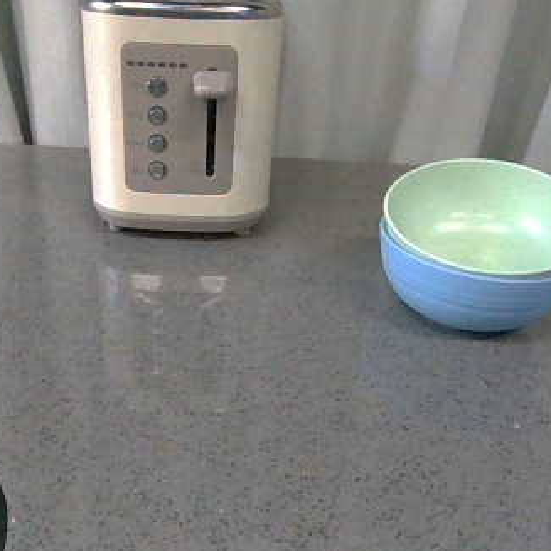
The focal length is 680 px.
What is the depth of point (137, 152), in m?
0.52
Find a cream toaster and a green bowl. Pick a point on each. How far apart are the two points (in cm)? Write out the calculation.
Cream toaster: pixel (181, 51), depth ≈ 47.8 cm
Green bowl: pixel (484, 216), depth ≈ 49.4 cm
Difference in the image plane ≈ 25.1 cm
Depth difference = 49.4 - 47.8 = 1.6 cm
Straight-line distance = √(difference in the image plane² + depth difference²) = √(25.1² + 1.6²) = 25.2 cm
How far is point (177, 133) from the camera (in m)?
0.51
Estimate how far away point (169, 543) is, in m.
0.29
